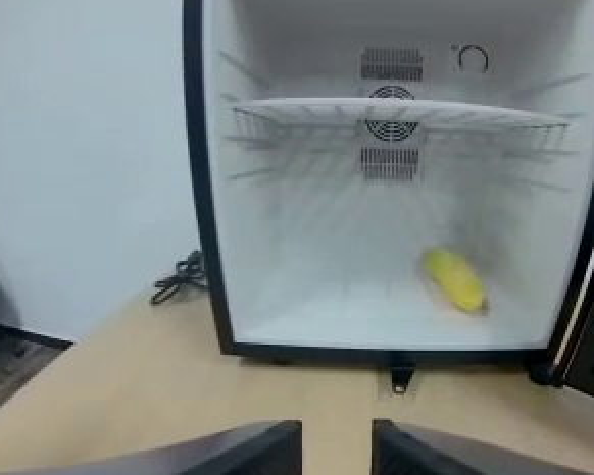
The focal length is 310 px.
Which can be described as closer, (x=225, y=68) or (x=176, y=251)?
(x=225, y=68)

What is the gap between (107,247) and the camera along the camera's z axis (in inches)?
50.93

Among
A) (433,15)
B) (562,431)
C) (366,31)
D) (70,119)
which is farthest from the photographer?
(70,119)

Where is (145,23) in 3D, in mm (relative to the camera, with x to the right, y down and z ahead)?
(-568, -792, 995)

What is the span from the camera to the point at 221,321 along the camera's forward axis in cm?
34.2

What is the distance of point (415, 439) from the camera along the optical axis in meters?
0.084

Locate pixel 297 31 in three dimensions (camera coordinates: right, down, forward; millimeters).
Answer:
(-6, -302, 415)

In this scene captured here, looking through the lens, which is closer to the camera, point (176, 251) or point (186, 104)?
point (186, 104)

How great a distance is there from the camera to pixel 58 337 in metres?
1.552

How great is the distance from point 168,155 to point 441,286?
3.469 ft

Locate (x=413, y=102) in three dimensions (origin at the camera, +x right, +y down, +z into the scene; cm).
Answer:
(10.9, -13.3, 27.6)

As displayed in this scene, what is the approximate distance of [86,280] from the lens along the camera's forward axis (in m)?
1.375

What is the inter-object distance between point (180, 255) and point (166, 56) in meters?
0.753

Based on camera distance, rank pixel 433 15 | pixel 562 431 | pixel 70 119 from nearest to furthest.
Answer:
pixel 562 431 → pixel 433 15 → pixel 70 119

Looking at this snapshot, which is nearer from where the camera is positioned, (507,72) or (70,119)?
(507,72)

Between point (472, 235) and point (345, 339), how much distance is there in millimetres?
293

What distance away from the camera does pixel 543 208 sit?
0.977ft

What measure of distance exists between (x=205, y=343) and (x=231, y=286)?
0.151 meters

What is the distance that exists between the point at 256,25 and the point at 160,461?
41.9 centimetres

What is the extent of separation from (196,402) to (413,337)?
26.0cm

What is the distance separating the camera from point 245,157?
0.352 meters

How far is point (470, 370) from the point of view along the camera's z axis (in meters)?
0.328

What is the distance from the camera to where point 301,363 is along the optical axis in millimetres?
373
